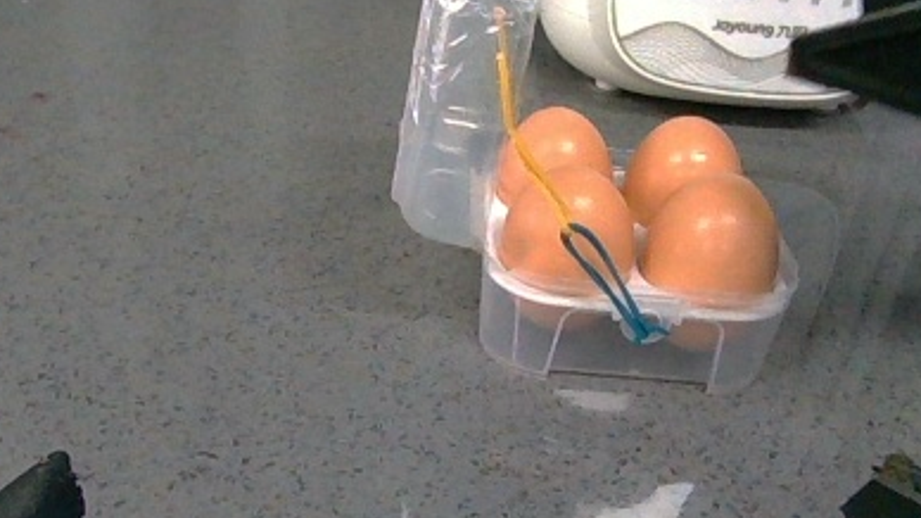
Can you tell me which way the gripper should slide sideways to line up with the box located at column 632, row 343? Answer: Right.
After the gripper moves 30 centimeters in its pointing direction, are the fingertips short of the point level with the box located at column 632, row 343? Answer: No.
